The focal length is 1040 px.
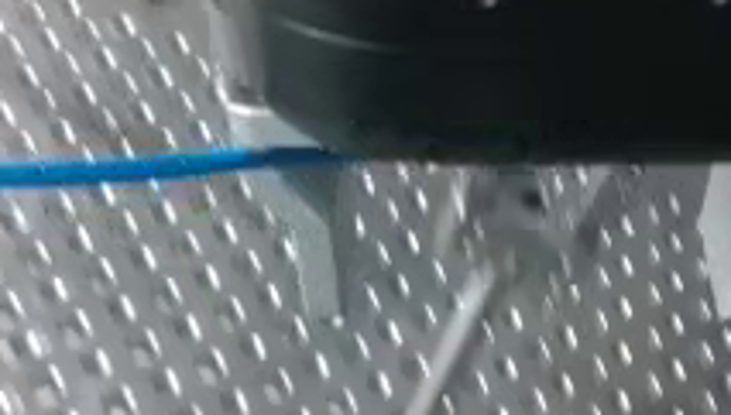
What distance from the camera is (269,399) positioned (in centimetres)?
31.0

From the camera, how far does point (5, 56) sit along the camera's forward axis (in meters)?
0.377

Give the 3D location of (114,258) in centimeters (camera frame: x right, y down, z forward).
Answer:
(-7.7, 1.6, 33.0)

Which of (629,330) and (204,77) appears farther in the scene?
(204,77)

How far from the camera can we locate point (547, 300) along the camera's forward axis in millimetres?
360

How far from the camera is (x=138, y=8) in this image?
40.9 centimetres

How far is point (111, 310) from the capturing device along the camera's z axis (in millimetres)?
320

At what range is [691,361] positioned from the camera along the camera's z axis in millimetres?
356

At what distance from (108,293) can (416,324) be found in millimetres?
96

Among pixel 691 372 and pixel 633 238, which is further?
pixel 633 238

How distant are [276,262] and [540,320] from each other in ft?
0.302

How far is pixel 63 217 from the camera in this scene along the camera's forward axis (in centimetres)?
33.7

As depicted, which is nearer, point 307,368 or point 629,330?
point 307,368

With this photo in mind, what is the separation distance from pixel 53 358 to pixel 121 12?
0.507 ft

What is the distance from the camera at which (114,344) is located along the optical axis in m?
0.311

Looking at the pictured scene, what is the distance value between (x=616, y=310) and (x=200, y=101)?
167 millimetres

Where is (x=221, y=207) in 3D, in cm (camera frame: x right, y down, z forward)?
(-4.8, 0.0, 35.4)

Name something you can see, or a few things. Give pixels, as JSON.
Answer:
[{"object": "blurred clip", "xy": [513, 210]}]
